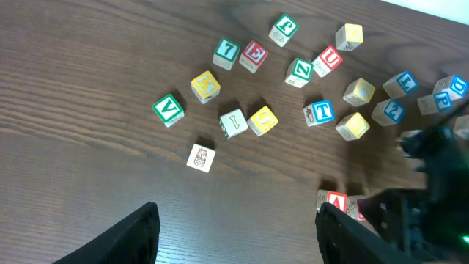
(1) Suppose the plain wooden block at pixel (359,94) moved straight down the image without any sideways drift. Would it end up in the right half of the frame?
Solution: yes
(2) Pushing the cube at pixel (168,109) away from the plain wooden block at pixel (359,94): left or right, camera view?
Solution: left
